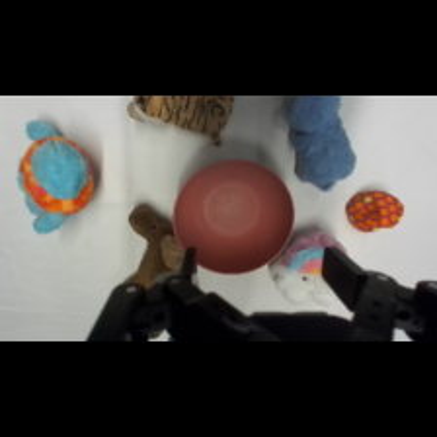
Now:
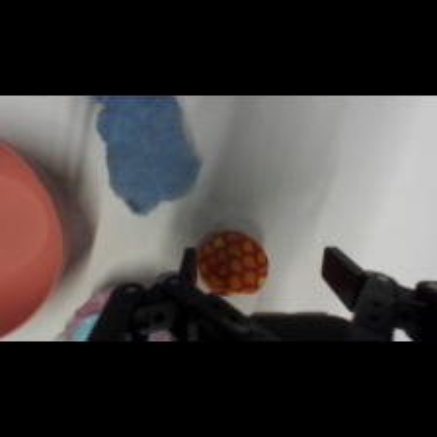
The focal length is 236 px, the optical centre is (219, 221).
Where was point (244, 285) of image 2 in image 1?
[390, 222]
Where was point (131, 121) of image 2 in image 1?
[324, 140]
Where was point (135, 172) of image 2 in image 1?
[327, 168]
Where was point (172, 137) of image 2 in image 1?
[346, 144]
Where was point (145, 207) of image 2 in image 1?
[330, 186]
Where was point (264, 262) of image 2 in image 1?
[401, 207]
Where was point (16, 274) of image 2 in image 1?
[245, 232]
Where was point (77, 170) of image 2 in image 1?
[272, 169]
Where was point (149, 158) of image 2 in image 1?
[334, 159]
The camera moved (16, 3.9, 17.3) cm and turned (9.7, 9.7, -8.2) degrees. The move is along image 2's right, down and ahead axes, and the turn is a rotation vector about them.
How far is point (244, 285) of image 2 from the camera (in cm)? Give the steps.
Same point in image 1: (390, 222)
Lens distortion: small
Without the rotation = (390, 222) rotated by (-9.7, -9.7, 8.2) degrees = (334, 280)
Parallax in x = 334 - 244 = 90 px
Pixels from centre = 334 - 219 = 115 px
Depth = (focal length * move right - pixels from centre * move ahead) / parallax = (236 * 16 - 115 * 17.3) / 90 = (3776 - 1989.5) / 90 = 1786.5 / 90 = 19.9 cm
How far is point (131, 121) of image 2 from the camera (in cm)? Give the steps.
Same point in image 1: (324, 140)
Lens distortion: small
Without the rotation = (324, 140) rotated by (-9.7, -9.7, 8.2) degrees = (283, 197)
Parallax in x = 283 - 131 = 152 px
Pixels from centre = 283 - 219 = 64 px
Depth = (focal length * move right - pixels from centre * move ahead) / parallax = (236 * 16 - 64 * 17.3) / 152 = (3776 - 1107.2) / 152 = 2668.8 / 152 = 17.6 cm
